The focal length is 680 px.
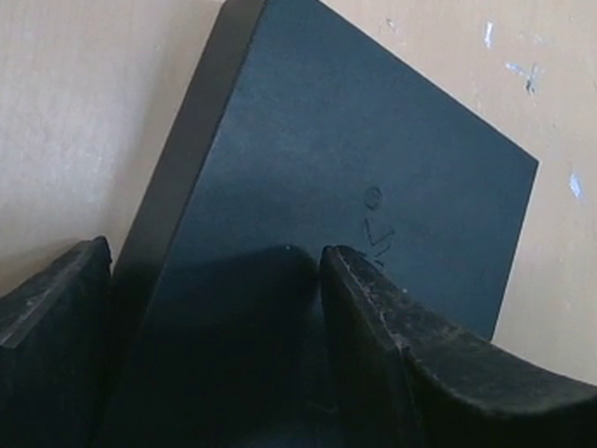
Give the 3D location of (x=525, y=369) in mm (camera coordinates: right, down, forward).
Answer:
(27, 17, 83)

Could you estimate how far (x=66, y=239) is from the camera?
0.472 ft

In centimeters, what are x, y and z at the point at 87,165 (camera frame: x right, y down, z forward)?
(-4.7, -1.3, 14.6)

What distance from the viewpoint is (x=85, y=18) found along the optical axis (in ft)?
0.472

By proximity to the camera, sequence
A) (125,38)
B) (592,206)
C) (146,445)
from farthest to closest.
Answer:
(592,206) → (125,38) → (146,445)

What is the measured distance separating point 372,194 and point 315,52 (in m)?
0.035

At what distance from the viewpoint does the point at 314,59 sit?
147 mm

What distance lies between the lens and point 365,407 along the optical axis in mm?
110

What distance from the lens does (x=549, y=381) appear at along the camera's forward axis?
0.255 ft

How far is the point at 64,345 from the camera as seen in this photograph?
11.4 cm

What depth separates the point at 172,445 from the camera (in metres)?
0.132

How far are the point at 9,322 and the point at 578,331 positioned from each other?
0.211 meters

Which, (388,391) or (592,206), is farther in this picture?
(592,206)

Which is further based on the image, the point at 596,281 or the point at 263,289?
the point at 596,281

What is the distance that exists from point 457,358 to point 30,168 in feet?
0.317

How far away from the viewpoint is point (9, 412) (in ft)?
0.289

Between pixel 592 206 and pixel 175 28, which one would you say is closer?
pixel 175 28

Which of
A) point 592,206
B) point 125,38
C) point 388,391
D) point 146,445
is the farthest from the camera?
point 592,206

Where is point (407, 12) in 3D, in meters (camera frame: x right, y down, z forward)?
(0.032, -0.062, 0.199)

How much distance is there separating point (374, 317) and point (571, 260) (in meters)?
0.168

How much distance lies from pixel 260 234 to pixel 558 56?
153 millimetres

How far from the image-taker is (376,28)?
192 mm

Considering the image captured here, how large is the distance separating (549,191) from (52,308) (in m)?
0.184
